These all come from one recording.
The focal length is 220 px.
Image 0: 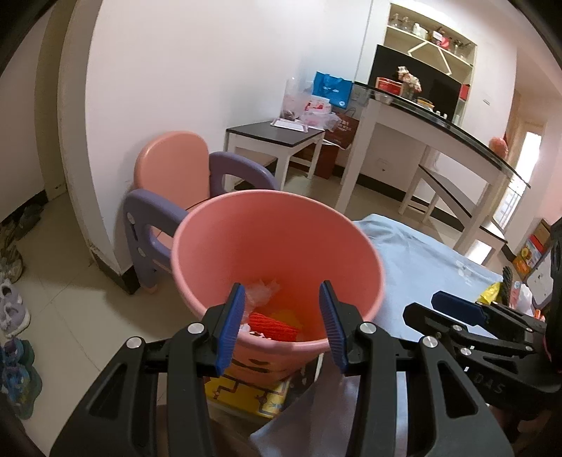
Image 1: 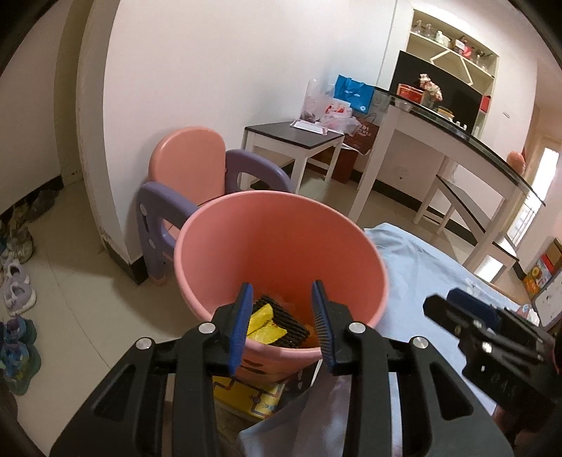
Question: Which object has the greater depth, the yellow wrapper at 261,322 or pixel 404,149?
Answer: Pixel 404,149 is more distant.

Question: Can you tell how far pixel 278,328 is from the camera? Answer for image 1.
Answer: Its depth is about 286 millimetres.

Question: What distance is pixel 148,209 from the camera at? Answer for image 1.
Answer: 449 millimetres.

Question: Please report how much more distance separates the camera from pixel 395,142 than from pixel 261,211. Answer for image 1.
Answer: 1250 millimetres farther.

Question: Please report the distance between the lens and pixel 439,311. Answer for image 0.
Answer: I'd say 152 millimetres.

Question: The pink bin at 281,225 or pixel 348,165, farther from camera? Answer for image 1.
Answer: Pixel 348,165 is farther.

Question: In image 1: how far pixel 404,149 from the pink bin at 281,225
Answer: It's about 1755 millimetres.

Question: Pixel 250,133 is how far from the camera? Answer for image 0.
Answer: The depth is 882 millimetres.

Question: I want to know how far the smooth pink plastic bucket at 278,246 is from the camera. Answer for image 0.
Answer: It's 329 millimetres away.

